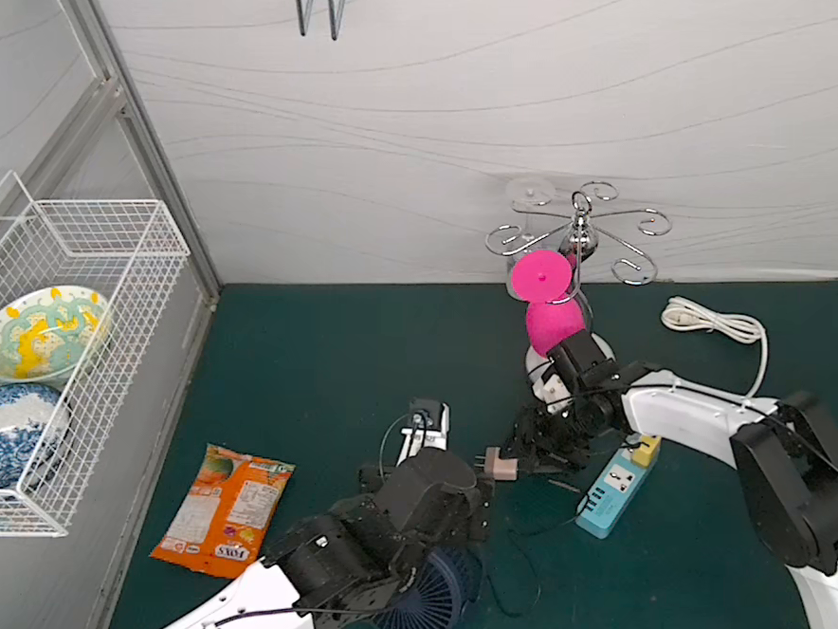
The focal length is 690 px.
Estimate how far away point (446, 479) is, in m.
0.566
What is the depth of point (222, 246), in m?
1.211
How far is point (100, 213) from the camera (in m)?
0.776
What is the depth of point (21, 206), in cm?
76.0
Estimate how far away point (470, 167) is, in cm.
110.8
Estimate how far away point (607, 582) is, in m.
0.904
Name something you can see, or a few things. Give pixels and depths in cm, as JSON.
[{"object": "orange snack packet", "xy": [229, 505], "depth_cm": 93.5}, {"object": "yellow patterned bowl", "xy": [41, 335], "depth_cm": 71.6}]
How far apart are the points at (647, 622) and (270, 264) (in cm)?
86.0
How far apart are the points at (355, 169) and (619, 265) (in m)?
0.482
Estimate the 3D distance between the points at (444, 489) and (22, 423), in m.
0.414
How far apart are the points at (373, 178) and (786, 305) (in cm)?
74.0
